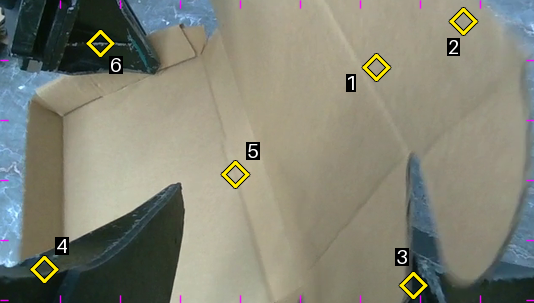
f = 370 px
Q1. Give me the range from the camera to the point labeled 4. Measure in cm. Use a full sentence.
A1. Seen from the camera, the point labeled 4 lies at a depth of 6.5 centimeters.

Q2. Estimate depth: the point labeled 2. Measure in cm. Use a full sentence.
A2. Measured from the camera, the point labeled 2 is 8.0 centimeters away.

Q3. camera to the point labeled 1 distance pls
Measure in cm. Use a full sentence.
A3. Measured from the camera, the point labeled 1 is 10.3 centimeters away.

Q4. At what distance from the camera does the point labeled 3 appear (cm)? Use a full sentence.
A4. The point labeled 3 sits 7.1 centimeters from the camera.

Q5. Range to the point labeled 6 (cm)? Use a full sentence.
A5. The camera's distance to the point labeled 6 comes out to 24.1 centimeters.

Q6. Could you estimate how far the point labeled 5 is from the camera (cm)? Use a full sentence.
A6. The camera is separated from the point labeled 5 by 24.5 centimeters.

